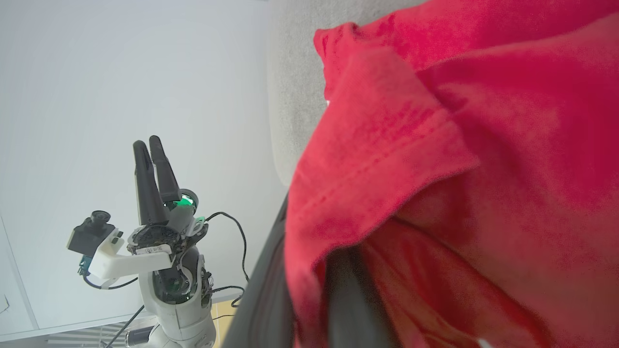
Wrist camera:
Query: Estimate how far from the lens the surface at (85, 246) is. Measure in cm. A rough figure will do. Reply in plain English.
Result: The camera is 25 centimetres from the surface at (85, 246).
Query: which is nearer, the surface at (60, 53) or the surface at (401, 21)
Reply in plain English.
Result: Pretty sure it's the surface at (401, 21).
Query: depth check: the surface at (112, 180) beyond the surface at (408, 16)? Write 1 for yes and 0 for no.
Result: 1
Query: How far away does the surface at (293, 17) sit from the point where this was shot (cm)? A rough figure will do. Reply in plain English.
Result: Its depth is about 34 centimetres.
Query: Is the surface at (142, 126) in excess of 30 centimetres from the lens? Write 1 for yes and 0 for no.
Result: 1
Query: Can you estimate how far the surface at (293, 17) is from the surface at (85, 246) (cm)? A rough figure will do. Reply in plain English.
Result: They're about 39 centimetres apart.
Query: Judging from the image, how far is the surface at (60, 53) from the surface at (408, 16) (cm)? A rough figure will do. Reply in plain English.
Result: They're about 78 centimetres apart.
